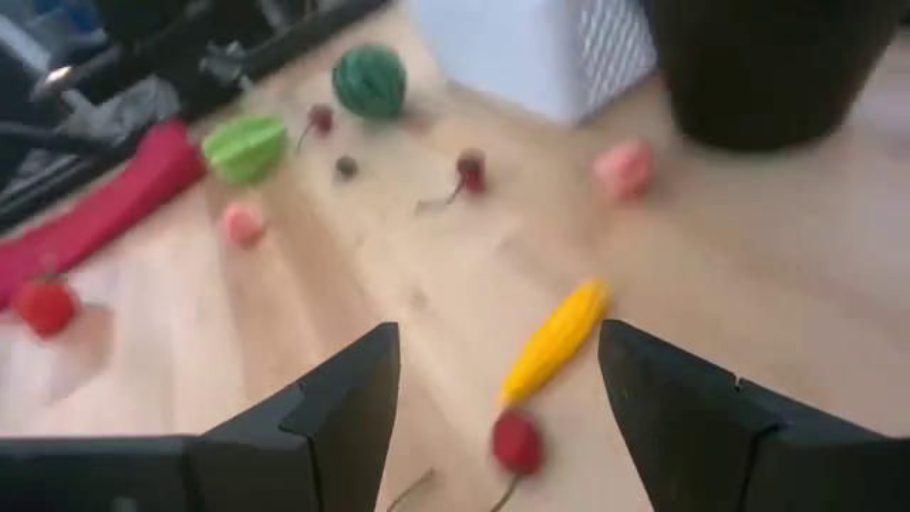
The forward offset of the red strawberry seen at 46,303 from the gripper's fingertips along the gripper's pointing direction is 21.7 centimetres.
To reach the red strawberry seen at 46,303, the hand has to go left.
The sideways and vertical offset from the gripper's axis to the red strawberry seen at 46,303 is 32.3 centimetres left and 9.8 centimetres down.
